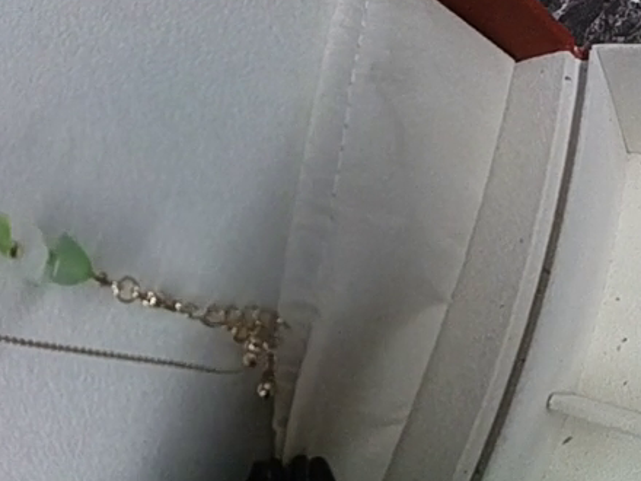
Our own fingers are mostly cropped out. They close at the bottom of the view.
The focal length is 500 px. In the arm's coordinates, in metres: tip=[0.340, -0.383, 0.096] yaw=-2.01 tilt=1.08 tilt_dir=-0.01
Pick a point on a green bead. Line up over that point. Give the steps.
Green bead: pixel (69, 268)
Going straight down, the gripper lands at: (291, 478)
Error right in the picture ≈ 0.005 m, after correcting for the viewing angle (in raw pixels, the point is left of the landing spot)
Error up in the picture ≈ 0.028 m
Picture right, in the arm's axes = (cos(yaw), sin(yaw)) = (cos(-2.01), sin(-2.01)) = (-0.425, -0.905)
Picture up, in the arm's axes = (-sin(yaw), cos(yaw)) = (0.905, -0.425)
Move = error right × picture right + error up × picture up = 0.005 × (-0.425, -0.905) + 0.028 × (0.905, -0.425) = (0.023, -0.016) m
Goal = tip + move = (0.340, -0.383) + (0.023, -0.016) = (0.363, -0.399) m
Length of the move = √(0.023² + (-0.016)²) = 0.028 m
Lined up already (within 0.02 m)? 0.028 ≥ 0.02, so no
